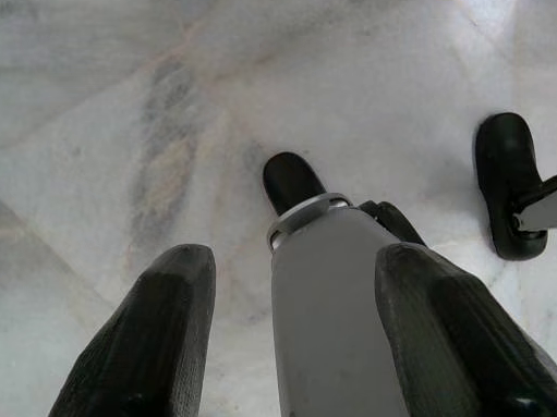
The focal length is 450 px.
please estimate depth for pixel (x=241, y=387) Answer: 0.649m
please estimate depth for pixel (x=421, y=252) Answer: 0.092m
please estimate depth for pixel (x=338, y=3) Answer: 0.599m
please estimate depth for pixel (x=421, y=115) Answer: 0.610m
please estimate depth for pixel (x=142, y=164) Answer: 0.617m
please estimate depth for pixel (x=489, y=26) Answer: 0.599m
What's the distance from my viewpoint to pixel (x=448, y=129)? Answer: 0.612m
